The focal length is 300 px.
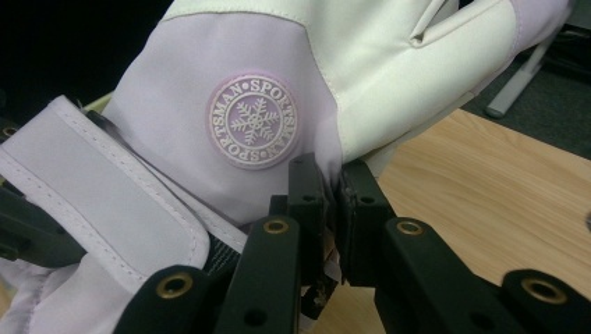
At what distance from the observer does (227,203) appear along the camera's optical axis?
9.9 cm

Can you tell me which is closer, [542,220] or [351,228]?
[351,228]

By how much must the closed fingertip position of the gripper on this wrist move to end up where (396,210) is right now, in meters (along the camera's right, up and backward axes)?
(0.097, -0.037, -0.202)

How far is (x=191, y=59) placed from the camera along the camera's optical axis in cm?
9.4

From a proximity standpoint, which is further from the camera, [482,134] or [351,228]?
[482,134]

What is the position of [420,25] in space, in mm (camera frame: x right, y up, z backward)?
(39, 45, -94)

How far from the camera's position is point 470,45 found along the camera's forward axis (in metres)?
0.09

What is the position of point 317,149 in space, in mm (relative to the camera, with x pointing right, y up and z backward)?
(8, 6, -103)

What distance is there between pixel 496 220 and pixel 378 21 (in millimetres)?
291

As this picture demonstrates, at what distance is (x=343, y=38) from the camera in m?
0.10

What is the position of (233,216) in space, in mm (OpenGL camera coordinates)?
(-20, -16, -100)

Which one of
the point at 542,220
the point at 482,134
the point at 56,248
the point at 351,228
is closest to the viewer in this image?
the point at 351,228

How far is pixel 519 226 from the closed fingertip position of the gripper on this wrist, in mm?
288

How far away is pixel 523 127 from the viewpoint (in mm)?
1201

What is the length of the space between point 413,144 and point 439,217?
0.10 m

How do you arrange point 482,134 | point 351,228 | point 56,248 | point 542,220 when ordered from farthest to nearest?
point 482,134, point 542,220, point 56,248, point 351,228

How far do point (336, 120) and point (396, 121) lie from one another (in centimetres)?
1.9

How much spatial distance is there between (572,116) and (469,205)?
1342 millimetres

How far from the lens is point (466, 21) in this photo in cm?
9.4

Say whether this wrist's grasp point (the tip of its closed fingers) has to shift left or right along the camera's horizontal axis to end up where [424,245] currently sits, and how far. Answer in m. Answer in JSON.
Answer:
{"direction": "right", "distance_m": 0.019}

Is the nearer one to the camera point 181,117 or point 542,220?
point 181,117

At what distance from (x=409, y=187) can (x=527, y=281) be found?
0.947 ft

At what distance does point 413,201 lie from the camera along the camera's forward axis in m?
0.32

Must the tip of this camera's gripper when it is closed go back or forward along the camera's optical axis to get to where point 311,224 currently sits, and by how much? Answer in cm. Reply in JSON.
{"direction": "back", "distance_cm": 3.4}

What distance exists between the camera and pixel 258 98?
9.3cm

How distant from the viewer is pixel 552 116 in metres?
1.23
